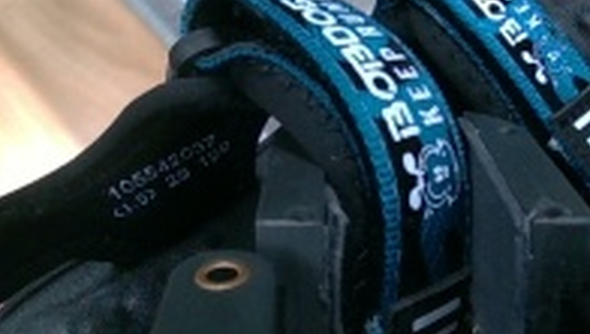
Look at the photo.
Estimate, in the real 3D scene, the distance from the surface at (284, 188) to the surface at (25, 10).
43.2 cm

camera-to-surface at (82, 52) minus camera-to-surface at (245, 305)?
37.9 cm

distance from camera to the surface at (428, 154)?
8.6 cm

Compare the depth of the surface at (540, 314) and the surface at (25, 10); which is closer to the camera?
The surface at (540, 314)

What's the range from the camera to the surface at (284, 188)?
8.3 cm

